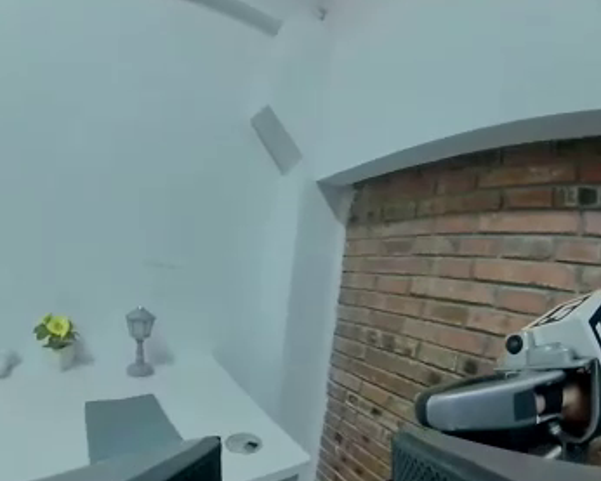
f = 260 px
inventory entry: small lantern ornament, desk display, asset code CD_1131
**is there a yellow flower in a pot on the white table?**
yes, there is

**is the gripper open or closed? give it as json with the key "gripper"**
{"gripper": "open"}

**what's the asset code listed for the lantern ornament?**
the asset code listed is CD_1131.

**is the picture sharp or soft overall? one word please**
soft

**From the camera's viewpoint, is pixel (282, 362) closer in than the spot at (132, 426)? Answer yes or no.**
no

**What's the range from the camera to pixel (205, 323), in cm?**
83 cm

